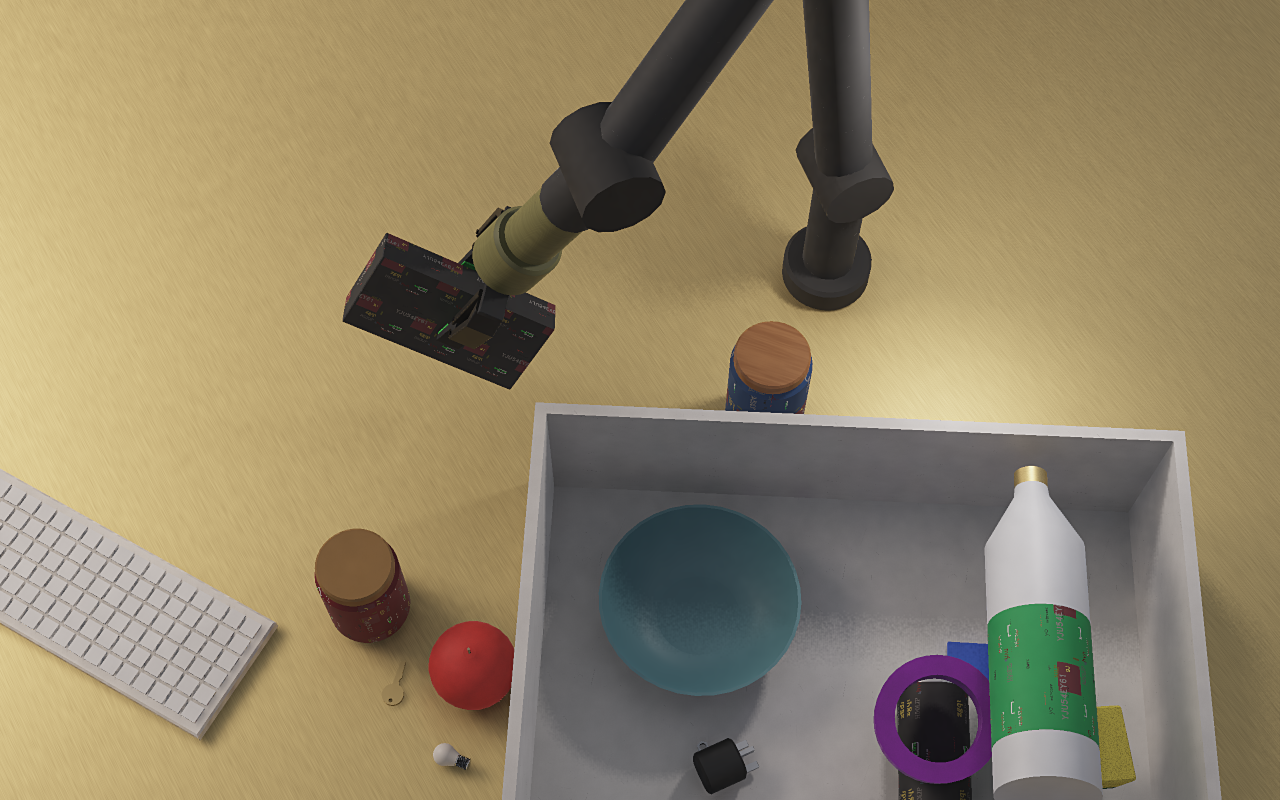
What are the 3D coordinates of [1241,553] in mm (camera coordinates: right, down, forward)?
(598, 153, 1744)

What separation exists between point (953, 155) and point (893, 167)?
7.0cm

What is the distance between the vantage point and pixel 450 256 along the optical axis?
189.8cm

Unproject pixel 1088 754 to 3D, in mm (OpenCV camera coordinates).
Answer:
(365, 289, 1428)

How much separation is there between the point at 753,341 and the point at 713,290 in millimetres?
209

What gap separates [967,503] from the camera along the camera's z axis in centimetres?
176.1

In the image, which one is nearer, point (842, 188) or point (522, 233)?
point (522, 233)

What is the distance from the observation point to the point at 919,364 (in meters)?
1.839

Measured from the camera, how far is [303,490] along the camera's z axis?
1774 mm

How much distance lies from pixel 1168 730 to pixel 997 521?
273 millimetres

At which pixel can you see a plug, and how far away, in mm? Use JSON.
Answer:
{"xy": [723, 764], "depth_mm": 1608}

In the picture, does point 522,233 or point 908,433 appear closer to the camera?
point 522,233

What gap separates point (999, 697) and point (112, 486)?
0.904m

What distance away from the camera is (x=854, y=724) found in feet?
5.455

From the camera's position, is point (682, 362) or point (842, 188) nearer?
point (842, 188)

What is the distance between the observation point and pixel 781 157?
6.418ft

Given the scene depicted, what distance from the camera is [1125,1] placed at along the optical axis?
6.742 ft

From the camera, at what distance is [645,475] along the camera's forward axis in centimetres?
173.8

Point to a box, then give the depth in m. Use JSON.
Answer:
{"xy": [429, 300], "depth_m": 1.645}
